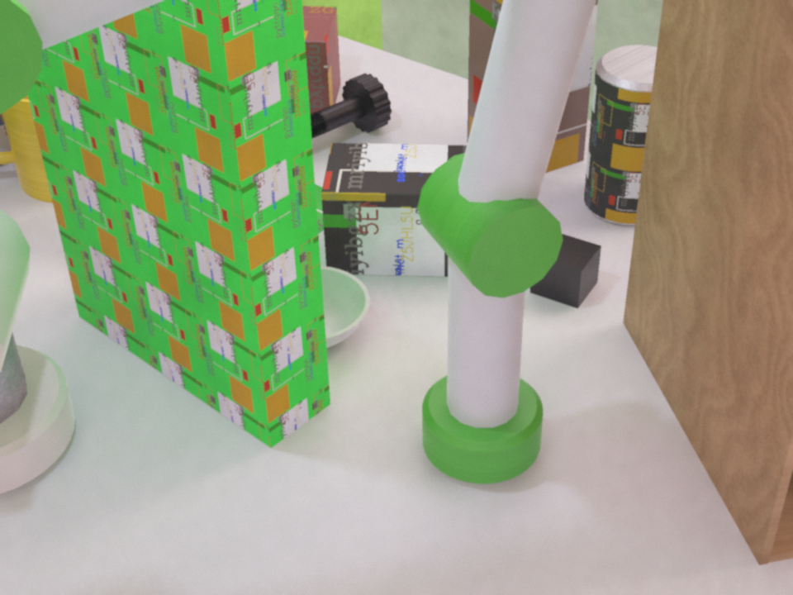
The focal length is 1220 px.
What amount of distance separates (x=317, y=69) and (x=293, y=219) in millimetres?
385

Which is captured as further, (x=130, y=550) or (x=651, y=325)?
(x=651, y=325)

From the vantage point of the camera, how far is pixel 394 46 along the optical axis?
1.53 m

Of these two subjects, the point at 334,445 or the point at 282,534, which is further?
the point at 334,445

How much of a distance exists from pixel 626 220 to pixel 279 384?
329 millimetres

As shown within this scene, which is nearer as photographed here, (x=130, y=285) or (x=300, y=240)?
(x=300, y=240)

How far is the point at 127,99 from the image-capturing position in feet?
2.20

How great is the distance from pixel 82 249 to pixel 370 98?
31.4 centimetres

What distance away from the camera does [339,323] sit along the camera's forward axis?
84.0 cm

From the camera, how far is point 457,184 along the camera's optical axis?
638 mm

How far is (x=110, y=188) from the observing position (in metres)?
0.73

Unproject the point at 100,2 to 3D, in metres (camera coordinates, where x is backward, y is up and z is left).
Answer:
(-0.493, 0.119, 0.119)

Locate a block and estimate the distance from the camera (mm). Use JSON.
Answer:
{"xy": [571, 273], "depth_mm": 839}

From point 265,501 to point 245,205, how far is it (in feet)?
0.61

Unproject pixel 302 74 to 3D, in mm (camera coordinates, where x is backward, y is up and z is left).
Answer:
(-634, 115, 49)

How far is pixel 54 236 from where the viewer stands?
93.5 centimetres

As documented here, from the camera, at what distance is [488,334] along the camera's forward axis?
26.38 inches

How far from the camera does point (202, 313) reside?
72.9 cm
